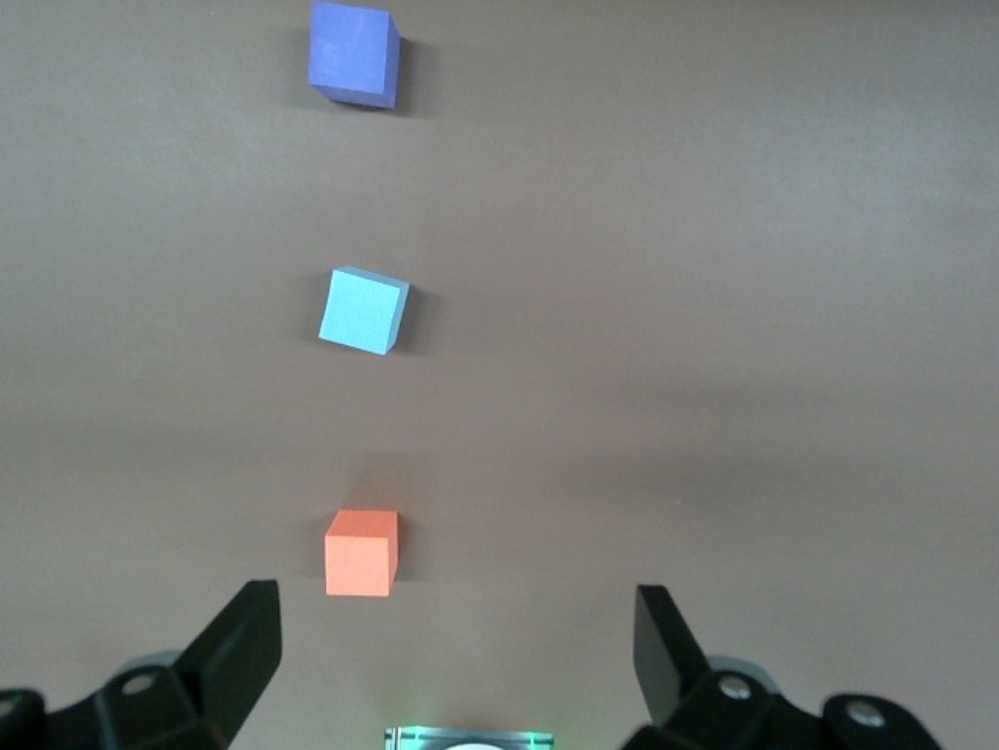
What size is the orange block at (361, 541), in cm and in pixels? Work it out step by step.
Physical size ≈ 8.0 cm
Edges: (361, 511), (361, 594)
Size in pixels = 594 − 511 = 83 px
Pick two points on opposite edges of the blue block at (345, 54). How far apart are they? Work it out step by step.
Physical size ≈ 7.1 cm
Edges: (310, 51), (399, 59)
Size in pixels = √((399 − 310)² + (59 − 51)²) = 89 px
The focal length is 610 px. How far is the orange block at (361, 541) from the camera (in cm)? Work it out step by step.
Distance = focal length × physical size ÷ size in pixels = 610 × 8.0 ÷ 83 = 58.8 cm
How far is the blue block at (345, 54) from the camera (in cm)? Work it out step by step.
Distance = focal length × physical size ÷ size in pixels = 610 × 7.1 ÷ 89 = 48.7 cm
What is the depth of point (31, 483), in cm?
60.8
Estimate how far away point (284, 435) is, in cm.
60.7
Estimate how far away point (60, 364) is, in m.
0.580
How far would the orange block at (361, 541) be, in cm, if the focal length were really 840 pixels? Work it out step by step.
Distance = focal length × physical size ÷ size in pixels = 840 × 8.0 ÷ 83 = 81.0 cm
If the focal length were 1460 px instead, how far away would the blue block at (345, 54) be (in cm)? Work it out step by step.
Distance = focal length × physical size ÷ size in pixels = 1460 × 7.1 ÷ 89 = 116.5 cm
